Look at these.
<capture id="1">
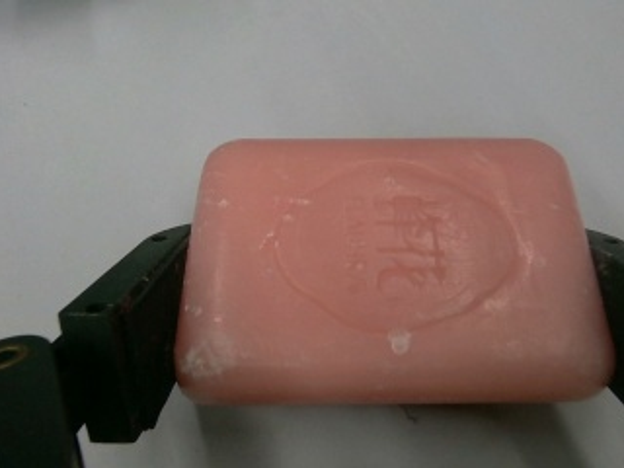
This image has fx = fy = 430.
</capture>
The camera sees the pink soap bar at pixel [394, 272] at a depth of 7.4 cm.
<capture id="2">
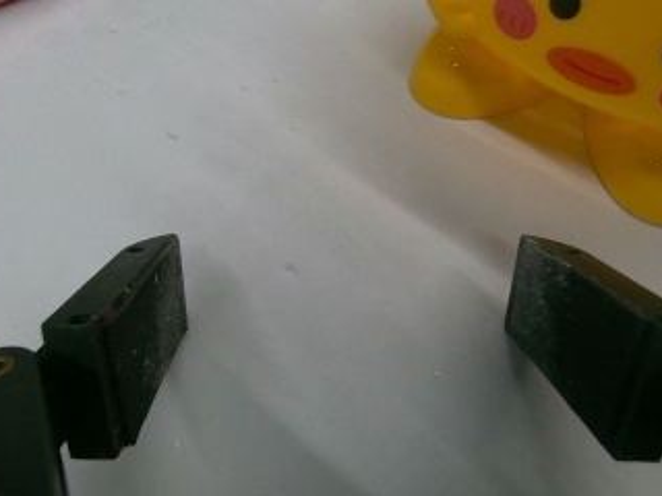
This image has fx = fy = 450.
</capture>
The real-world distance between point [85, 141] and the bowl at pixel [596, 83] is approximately 12.7 cm.
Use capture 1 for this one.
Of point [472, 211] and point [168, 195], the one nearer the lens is point [472, 211].
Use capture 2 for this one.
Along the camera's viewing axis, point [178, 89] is 13.5 cm out.
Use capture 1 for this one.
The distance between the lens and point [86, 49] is 14.4 cm.
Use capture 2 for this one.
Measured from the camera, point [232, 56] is 14.2 cm away.
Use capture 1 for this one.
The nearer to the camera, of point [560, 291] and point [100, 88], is point [560, 291].
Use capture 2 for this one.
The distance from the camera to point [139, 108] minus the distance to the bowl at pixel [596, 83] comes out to 4.1 cm.
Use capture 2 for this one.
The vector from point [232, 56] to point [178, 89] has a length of 2.1 cm.
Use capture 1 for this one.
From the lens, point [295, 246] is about 7.7 cm away.
